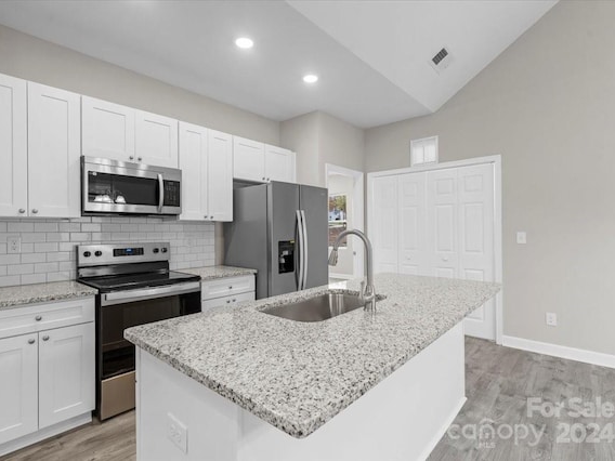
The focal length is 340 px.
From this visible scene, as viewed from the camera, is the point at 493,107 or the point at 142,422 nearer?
the point at 142,422

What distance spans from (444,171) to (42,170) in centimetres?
400

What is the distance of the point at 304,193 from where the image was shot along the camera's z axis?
3.53 meters

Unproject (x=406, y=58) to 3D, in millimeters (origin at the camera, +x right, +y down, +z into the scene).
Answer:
(920, -1602, 3256)

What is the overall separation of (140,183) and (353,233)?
6.10ft

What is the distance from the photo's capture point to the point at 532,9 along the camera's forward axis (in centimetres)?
351

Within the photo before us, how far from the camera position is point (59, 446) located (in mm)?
1994

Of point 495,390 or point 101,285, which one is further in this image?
point 495,390

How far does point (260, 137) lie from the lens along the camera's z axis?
13.7ft

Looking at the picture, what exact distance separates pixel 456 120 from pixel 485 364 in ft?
8.87

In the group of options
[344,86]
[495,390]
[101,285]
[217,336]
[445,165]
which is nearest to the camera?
[217,336]

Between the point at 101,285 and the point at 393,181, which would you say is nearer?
the point at 101,285

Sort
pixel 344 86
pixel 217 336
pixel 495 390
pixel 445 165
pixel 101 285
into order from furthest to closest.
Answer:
pixel 445 165, pixel 344 86, pixel 495 390, pixel 101 285, pixel 217 336

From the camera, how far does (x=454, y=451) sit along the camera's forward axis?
2.03 m

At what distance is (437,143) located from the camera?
14.1ft

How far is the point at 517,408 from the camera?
8.34 feet

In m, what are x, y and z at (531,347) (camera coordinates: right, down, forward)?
(2.34, 1.23, 3.72)

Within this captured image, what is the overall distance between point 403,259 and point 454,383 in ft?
7.95

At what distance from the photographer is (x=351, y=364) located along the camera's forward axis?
94 centimetres

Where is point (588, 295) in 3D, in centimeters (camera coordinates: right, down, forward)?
(271, 63, 346)

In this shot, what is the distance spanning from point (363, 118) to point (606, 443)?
147 inches

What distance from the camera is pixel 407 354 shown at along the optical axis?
106cm

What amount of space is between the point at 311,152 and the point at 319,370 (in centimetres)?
348
